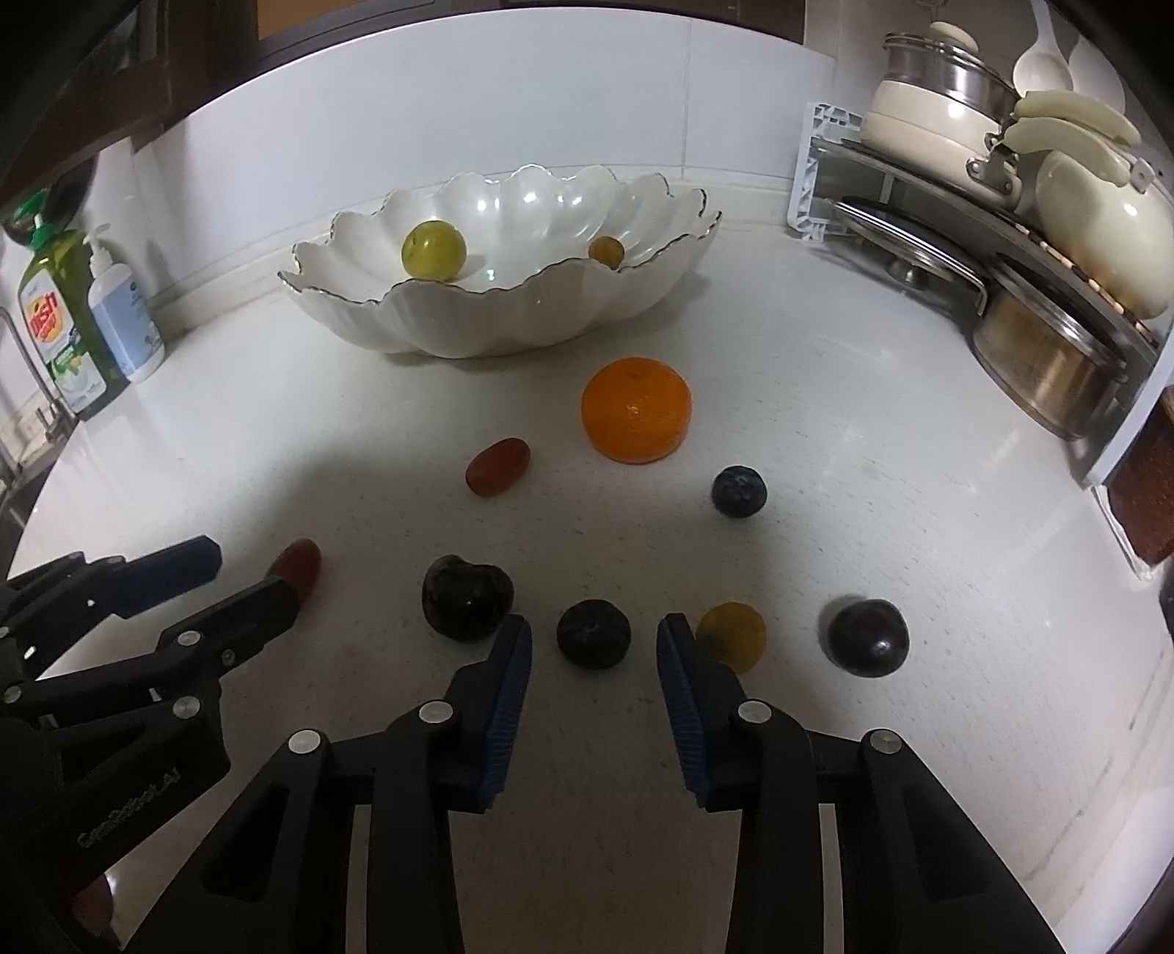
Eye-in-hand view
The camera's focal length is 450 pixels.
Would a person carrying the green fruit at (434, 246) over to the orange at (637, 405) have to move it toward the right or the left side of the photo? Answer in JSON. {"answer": "right"}
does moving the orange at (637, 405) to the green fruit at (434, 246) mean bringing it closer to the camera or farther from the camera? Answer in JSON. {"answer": "farther"}
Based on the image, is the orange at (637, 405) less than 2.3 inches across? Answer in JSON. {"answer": true}
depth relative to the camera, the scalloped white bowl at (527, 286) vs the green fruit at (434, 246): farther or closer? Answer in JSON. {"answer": "closer"}
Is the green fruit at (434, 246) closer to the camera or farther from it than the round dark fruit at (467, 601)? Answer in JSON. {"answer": "farther"}
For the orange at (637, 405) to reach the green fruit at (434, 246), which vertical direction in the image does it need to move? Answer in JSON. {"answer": "up"}
